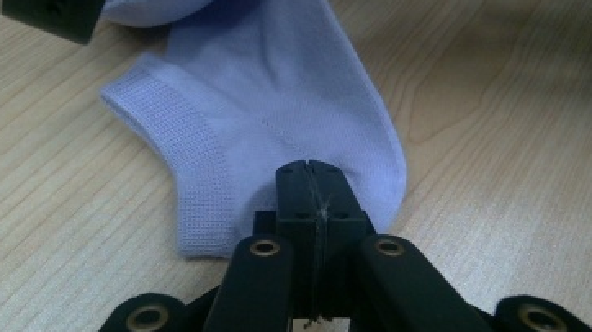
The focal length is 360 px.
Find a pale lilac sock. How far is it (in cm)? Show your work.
Position in the image: (254, 98)
Endpoints: (174, 174), (367, 77)
Size in pixels = √((367 − 174)² + (174 − 77)²) = 216 px
Physical size ≈ 7.1 cm
Depth = focal length × physical size / size in pixels = 360 × 7.1 / 216 = 11.8 cm
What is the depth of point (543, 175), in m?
0.126
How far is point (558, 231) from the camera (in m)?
0.117
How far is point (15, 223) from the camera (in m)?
0.113
